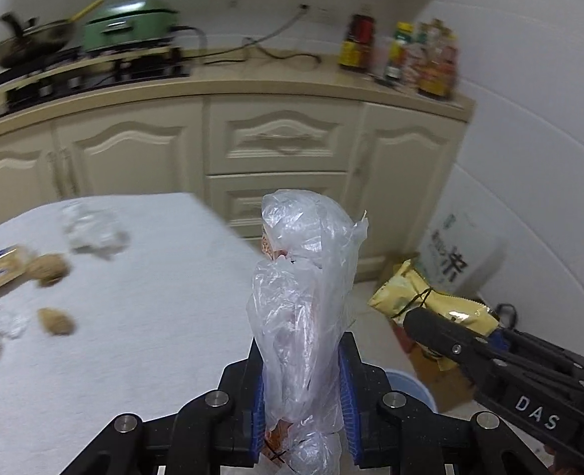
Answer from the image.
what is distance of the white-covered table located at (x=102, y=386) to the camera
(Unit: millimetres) ~192 millimetres
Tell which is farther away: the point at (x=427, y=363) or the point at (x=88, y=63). the point at (x=427, y=363)
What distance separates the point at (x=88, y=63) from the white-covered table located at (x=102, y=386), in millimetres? ~820 millimetres
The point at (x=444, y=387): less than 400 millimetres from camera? no
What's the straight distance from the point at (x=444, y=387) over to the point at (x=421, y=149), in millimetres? ~768 millimetres
